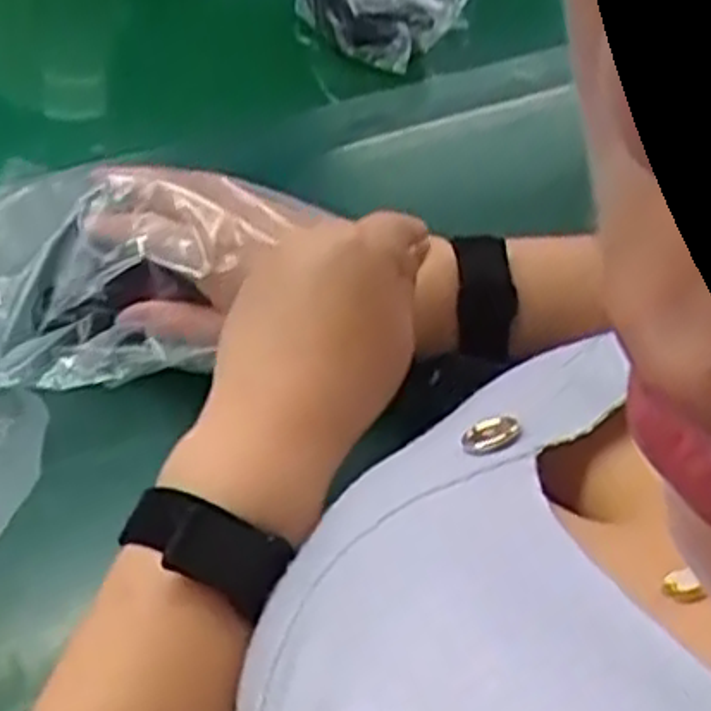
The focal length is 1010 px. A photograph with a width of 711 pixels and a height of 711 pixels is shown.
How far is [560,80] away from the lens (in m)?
0.712

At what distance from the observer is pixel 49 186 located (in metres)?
0.515

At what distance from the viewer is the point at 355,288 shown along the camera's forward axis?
35.6 cm

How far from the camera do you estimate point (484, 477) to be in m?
0.288

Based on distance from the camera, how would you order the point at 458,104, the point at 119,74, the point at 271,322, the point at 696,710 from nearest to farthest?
the point at 696,710
the point at 271,322
the point at 458,104
the point at 119,74

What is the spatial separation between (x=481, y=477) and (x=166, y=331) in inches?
8.33

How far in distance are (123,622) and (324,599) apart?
0.071 m

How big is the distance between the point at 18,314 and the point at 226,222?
0.342ft

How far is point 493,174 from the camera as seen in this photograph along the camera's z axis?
2.623 ft

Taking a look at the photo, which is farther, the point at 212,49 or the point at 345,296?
the point at 212,49

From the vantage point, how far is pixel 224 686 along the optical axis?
0.301 m

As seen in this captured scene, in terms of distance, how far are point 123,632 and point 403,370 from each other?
0.457 ft

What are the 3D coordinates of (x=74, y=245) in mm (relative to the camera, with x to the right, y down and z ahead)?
(-130, -51, 466)

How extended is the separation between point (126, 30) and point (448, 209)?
0.367 metres

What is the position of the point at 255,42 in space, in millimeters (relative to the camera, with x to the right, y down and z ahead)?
(-111, -346, 1126)

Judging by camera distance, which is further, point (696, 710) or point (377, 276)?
point (377, 276)

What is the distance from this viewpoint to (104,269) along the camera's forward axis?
1.494ft

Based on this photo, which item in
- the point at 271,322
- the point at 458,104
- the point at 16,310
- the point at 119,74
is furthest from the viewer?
the point at 119,74

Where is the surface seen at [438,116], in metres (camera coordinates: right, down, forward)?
(0.055, -0.159, 0.681)

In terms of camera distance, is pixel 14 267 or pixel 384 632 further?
pixel 14 267

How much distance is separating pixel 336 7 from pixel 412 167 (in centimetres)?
12.3

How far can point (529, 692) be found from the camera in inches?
8.03

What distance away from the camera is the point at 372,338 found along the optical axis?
0.362 meters
